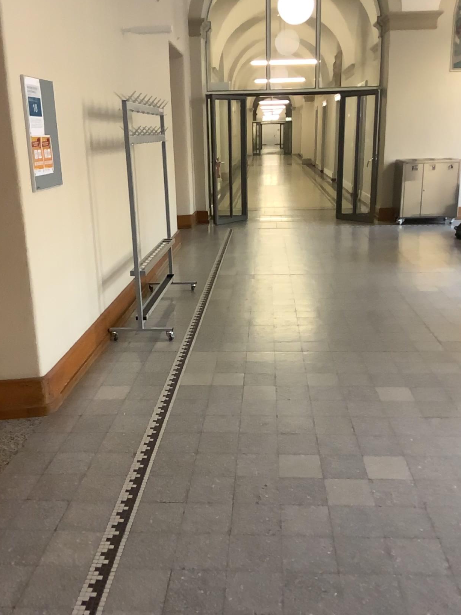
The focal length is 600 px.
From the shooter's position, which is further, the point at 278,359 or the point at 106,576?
the point at 278,359

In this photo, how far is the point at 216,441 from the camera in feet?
10.1

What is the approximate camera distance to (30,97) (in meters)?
3.12

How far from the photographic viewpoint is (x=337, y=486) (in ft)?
8.72

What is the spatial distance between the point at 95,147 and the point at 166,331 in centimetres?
152

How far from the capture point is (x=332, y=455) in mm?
2913

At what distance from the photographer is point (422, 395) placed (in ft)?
11.5

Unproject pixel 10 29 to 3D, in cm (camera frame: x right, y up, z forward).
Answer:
(-108, 137, 290)

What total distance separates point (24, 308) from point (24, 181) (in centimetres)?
68

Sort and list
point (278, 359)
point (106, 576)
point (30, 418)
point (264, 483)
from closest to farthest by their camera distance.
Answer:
point (106, 576) < point (264, 483) < point (30, 418) < point (278, 359)

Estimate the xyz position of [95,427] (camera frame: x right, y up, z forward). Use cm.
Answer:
(-73, -64, 323)

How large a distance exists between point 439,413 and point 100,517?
1.88 m

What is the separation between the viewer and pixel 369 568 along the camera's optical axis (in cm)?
217

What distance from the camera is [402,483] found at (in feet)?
8.71

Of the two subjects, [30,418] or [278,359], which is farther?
[278,359]

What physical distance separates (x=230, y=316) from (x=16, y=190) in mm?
2274

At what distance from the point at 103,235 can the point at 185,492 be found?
2677mm

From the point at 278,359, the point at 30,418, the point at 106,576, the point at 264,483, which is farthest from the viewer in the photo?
the point at 278,359

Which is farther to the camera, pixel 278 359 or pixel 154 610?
pixel 278 359

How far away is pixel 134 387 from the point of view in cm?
371

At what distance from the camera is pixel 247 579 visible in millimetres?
2130

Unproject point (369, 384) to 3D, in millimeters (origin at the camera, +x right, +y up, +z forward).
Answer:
(851, -474, 3688)

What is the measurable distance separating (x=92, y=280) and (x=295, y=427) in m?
2.02
